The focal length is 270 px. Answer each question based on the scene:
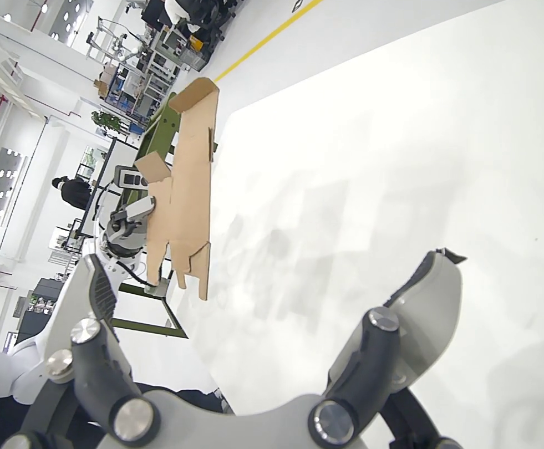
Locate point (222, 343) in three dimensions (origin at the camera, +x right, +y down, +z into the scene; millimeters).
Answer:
(-100, 228, 487)

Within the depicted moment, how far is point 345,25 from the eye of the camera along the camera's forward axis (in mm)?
1635

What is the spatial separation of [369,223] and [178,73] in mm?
6316

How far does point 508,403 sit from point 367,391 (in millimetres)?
212

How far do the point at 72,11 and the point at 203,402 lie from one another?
26.478ft

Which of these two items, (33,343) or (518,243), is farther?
(33,343)

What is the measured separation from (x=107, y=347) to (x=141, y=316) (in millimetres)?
3276

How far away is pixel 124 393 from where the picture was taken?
5.9cm

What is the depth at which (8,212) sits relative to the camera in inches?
196.01

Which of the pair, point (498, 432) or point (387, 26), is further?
point (387, 26)

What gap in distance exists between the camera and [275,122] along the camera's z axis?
22.77 inches

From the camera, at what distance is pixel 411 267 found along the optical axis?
273 mm

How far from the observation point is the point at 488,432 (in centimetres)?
18.7

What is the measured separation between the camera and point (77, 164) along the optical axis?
5770 mm

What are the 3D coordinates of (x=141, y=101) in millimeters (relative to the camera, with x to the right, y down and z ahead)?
(-2844, -2664, 5503)

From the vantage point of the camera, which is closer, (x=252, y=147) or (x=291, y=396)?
(x=291, y=396)

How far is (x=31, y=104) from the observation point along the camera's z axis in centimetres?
523.1
